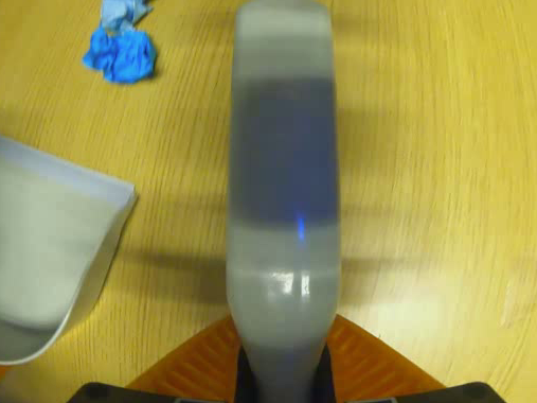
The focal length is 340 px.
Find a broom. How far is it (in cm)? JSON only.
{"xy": [281, 159], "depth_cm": 10.7}
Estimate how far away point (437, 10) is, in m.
0.21
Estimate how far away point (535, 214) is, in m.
0.17
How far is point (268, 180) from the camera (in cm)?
10.6
